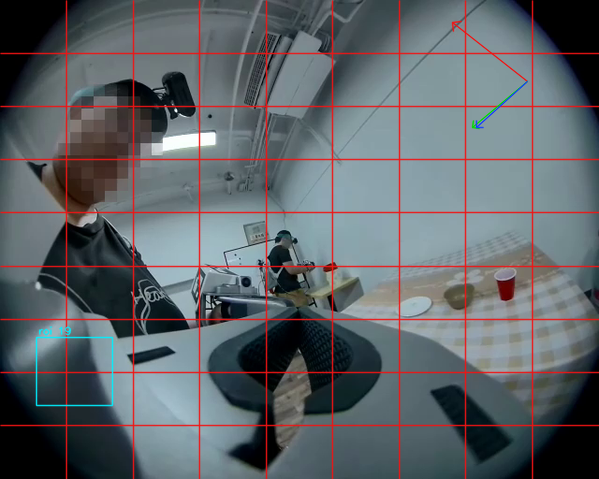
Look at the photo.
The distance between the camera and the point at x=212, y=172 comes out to 93.4 in.
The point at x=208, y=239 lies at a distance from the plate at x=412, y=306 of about 117.3 in.
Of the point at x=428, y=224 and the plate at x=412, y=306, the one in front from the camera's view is the plate at x=412, y=306.
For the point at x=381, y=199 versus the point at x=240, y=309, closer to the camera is the point at x=240, y=309.
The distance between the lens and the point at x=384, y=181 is 45.4 in.
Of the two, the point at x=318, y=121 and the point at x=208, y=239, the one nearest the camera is the point at x=318, y=121.
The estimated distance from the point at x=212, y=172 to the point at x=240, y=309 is 120.8 in.
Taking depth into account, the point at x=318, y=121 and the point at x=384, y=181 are 50.6 in apart.
